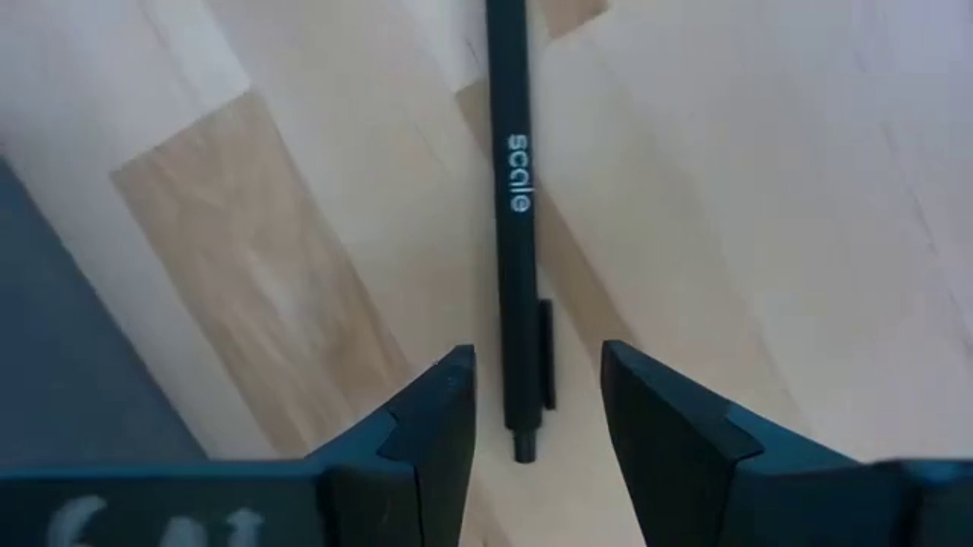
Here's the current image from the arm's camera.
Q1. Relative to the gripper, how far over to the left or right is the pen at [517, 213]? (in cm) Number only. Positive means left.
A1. +0.4

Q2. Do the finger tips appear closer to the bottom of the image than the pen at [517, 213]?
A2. yes

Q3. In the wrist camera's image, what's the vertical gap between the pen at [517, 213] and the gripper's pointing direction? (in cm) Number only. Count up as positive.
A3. +2.9

